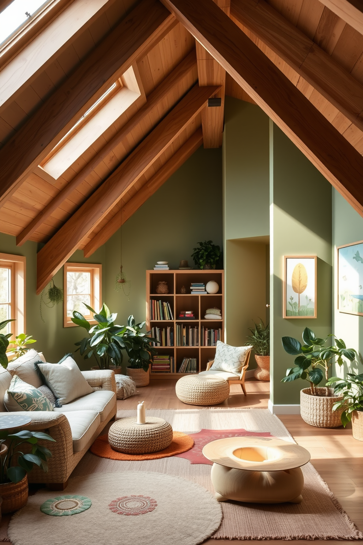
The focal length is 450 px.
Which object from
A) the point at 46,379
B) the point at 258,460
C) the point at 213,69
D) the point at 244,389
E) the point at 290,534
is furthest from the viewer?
the point at 244,389

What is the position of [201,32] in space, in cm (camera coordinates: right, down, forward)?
(15, -173, 329)

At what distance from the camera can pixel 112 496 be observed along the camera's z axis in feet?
10.5

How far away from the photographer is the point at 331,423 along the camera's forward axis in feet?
15.3

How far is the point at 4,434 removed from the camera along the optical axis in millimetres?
2979

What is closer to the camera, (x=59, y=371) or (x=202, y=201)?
(x=59, y=371)

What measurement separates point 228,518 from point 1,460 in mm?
1519

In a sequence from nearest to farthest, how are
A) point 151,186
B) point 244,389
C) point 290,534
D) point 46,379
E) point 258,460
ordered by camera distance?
1. point 290,534
2. point 258,460
3. point 46,379
4. point 244,389
5. point 151,186

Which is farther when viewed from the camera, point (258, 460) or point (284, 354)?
point (284, 354)

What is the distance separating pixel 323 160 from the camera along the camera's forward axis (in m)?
3.29

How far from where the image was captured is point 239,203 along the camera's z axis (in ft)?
22.1

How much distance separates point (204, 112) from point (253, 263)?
2.46 meters

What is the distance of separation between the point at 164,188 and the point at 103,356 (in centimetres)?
303

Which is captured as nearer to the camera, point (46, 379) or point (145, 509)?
point (145, 509)

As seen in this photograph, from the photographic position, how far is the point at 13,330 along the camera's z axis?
199 inches

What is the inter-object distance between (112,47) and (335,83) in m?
1.75

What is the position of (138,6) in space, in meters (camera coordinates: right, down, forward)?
(-0.34, -2.10, 3.60)

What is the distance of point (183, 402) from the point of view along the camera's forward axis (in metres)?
5.75

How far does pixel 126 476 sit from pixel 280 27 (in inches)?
136

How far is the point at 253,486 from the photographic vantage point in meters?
3.01

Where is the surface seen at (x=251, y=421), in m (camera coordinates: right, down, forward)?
(0.77, 1.62, 4.96)

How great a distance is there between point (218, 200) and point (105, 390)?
421 centimetres

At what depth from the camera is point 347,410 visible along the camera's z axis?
4277 millimetres
